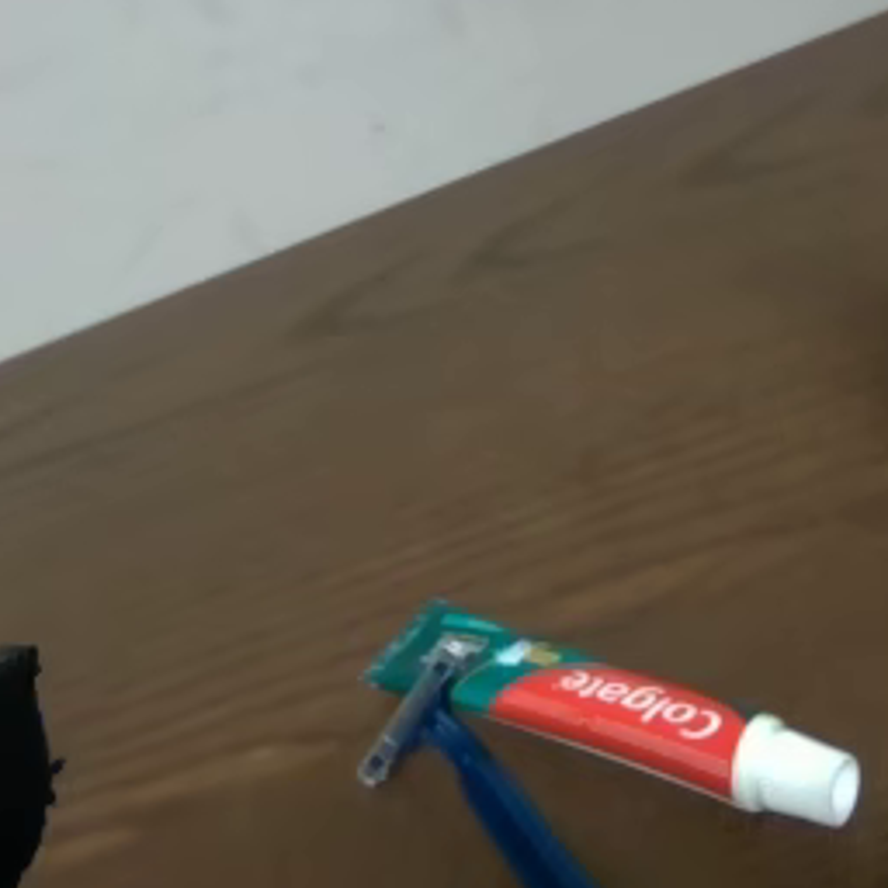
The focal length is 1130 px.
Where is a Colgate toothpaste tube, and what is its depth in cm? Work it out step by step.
Position in the image: (532, 681)
Opposite edges: (606, 755), (633, 673)
Size in the image = √((633 − 606)² + (755 − 673)²) = 86 px
Actual size ≈ 2.1 cm
Depth = focal length × actual size / size in the image = 1130 × 2.1 / 86 = 27.6 cm
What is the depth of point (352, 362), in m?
0.496
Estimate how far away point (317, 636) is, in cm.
36.0
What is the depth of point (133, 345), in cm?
58.1
